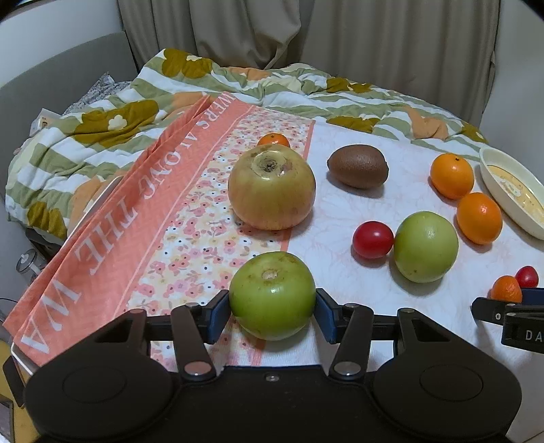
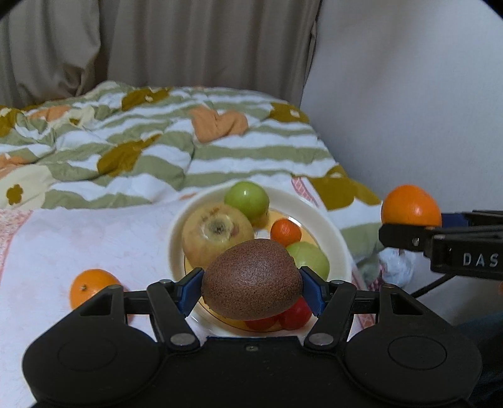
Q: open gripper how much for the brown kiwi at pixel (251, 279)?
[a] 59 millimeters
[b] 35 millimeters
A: a
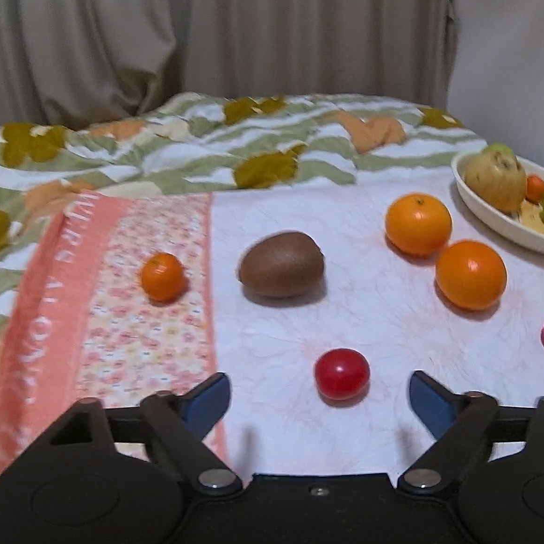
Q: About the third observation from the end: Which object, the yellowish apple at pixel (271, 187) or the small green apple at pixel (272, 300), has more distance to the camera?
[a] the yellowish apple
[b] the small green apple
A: a
